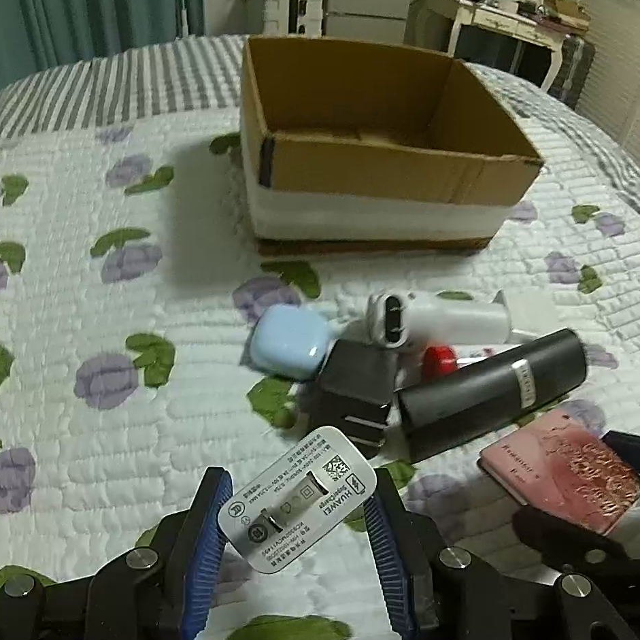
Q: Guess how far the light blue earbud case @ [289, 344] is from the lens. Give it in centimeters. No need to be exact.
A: It's about 26 cm away.
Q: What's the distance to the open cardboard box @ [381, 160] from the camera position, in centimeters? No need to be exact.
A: The depth is 23 cm.
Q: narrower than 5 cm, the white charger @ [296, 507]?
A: Yep.
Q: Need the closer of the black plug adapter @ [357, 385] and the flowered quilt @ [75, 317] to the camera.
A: The black plug adapter is nearer.
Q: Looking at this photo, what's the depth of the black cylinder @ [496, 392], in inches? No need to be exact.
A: Its depth is about 8 in.
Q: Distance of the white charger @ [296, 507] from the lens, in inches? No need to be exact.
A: I'd say 4 in.
